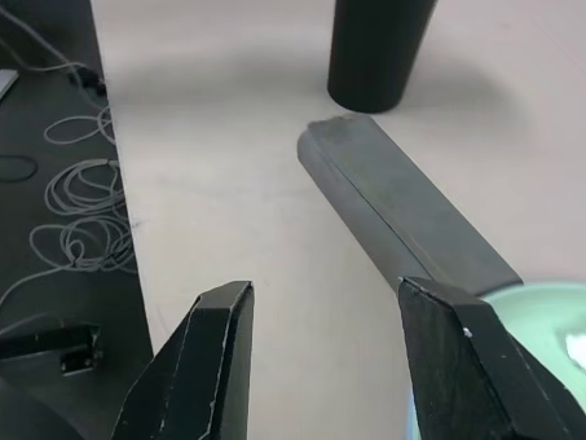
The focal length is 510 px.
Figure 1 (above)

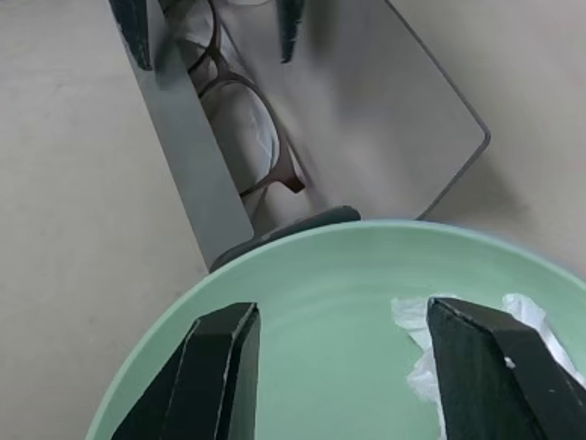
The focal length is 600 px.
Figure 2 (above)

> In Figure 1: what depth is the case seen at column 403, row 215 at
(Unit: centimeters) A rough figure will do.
26
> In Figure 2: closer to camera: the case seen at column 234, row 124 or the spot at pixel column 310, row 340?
spot at pixel column 310, row 340
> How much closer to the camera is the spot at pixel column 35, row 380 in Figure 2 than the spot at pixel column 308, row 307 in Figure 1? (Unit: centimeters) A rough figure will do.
7
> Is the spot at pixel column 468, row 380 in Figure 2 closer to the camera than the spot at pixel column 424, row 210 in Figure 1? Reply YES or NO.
YES
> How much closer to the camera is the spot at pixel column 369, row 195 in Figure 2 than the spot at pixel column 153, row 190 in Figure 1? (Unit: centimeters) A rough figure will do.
6
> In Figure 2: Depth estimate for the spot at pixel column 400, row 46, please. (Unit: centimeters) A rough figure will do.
21
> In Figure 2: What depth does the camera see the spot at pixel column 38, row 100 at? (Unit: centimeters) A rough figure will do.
24
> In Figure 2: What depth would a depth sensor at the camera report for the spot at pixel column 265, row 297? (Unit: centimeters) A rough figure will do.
18
